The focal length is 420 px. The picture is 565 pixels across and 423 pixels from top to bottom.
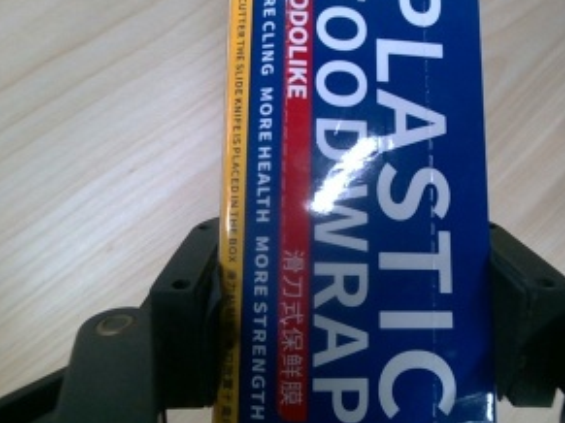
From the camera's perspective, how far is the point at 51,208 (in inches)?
7.60

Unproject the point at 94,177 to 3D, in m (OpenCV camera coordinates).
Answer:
(-0.086, -0.015, 0.196)

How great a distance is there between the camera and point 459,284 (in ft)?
0.27

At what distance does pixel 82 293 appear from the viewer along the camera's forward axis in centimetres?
19.5

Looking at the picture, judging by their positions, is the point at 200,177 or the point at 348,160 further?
the point at 200,177

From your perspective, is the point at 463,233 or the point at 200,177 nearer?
the point at 463,233

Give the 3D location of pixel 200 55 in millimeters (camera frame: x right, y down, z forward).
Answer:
(-39, -75, 204)

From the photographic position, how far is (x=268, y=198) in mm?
85

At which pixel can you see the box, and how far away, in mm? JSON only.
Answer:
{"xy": [364, 181], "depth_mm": 86}

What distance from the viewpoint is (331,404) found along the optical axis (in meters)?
0.08

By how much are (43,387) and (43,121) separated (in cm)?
15.9

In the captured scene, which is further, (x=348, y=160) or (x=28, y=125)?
(x=28, y=125)

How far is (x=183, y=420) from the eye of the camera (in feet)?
0.66

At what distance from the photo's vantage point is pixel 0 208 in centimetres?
19.0

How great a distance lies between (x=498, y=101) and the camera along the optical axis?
0.754 ft

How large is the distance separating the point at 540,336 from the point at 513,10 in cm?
22.7

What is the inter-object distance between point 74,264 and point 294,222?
14.8cm

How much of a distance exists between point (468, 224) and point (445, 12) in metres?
0.05
